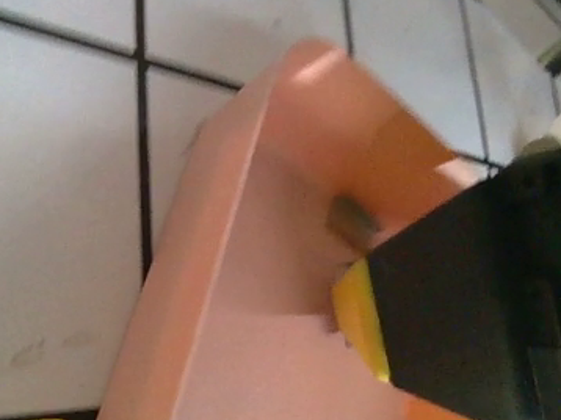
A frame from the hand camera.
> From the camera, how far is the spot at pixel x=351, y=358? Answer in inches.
I'd estimate 8.4 in.
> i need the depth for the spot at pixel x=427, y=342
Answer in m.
0.155 m or so.
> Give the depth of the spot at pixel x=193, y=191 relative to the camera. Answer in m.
Approximately 0.166 m.
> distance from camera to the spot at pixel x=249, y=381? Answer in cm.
It's roughly 18.0 cm from the lens.
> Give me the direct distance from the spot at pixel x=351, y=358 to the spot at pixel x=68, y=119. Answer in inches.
About 4.8 in apart.
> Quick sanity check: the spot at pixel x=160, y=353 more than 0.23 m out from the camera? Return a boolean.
False
